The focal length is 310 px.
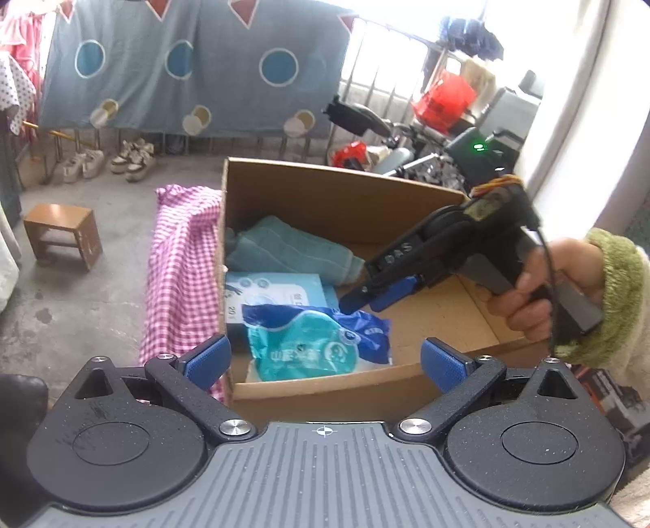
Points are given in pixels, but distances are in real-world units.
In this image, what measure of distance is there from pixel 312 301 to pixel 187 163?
151.6cm

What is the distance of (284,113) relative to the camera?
150.5 cm

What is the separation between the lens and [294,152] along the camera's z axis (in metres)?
1.751

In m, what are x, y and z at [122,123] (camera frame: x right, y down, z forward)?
(-1.101, -0.779, 1.233)

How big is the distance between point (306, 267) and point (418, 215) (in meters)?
0.221

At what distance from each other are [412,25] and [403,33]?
8.8 cm

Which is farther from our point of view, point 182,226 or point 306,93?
point 306,93

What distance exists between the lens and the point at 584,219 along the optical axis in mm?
721

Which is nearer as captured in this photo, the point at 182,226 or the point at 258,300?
the point at 258,300

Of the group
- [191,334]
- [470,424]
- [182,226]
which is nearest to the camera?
[470,424]

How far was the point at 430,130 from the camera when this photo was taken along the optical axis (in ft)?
4.064

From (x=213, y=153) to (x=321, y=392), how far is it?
1742 mm

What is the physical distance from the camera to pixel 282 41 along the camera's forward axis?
3.961 ft

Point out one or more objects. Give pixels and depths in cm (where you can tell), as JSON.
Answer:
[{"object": "pink checked cloth", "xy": [178, 263], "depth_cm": 30.1}, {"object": "small wooden stool", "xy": [61, 232]}, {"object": "folded teal towel", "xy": [284, 247], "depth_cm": 33.8}, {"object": "cardboard box", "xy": [345, 195], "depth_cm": 38.7}, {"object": "light blue tissue box", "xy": [276, 288], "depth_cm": 29.9}]

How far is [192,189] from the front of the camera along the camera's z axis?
433mm

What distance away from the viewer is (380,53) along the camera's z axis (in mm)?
1397

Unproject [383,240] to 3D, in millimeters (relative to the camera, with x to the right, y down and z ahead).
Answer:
(87, -42, 461)

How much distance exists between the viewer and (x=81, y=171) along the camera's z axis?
1158 millimetres
